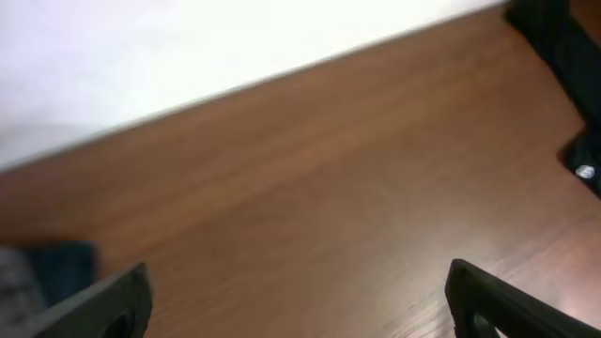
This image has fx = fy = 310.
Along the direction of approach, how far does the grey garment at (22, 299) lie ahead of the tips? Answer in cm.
Approximately 11.6 centimetres.
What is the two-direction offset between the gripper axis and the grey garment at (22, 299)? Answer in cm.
Left 24.4 centimetres, down 14.6 centimetres.
